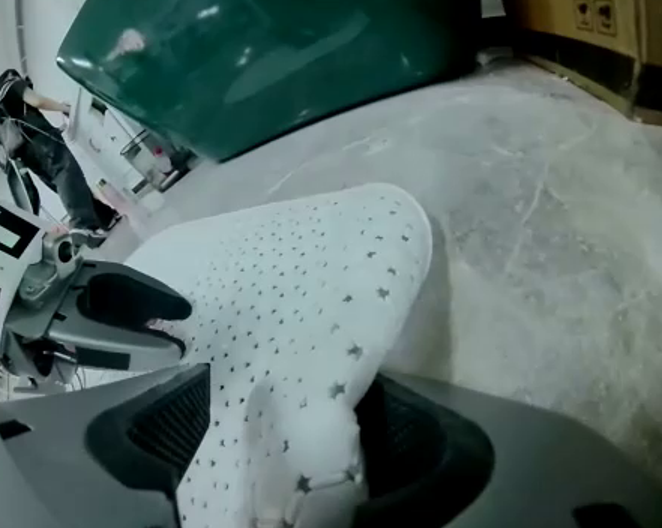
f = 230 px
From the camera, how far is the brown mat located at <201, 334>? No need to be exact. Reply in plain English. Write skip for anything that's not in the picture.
skip
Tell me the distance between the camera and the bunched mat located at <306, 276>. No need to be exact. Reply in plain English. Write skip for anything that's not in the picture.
The camera is 12 centimeters from the bunched mat located at <306, 276>.
